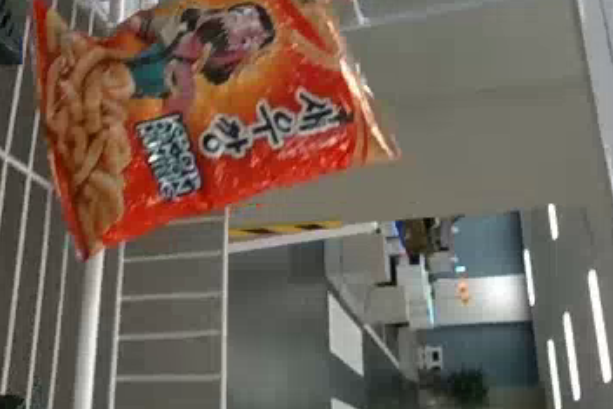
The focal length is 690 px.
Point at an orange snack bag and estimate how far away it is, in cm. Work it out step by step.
Position in the image: (227, 93)
Opposite edges: (45, 132), (342, 37)
Apparent size = √((342 − 45)² + (132 − 37)²) = 312 px
Actual size ≈ 20.0 cm
Depth = focal length × actual size / apparent size = 690 × 20.0 / 312 = 44.2 cm
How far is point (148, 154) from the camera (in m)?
0.43
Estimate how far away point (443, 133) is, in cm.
172.2
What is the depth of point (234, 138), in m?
0.44
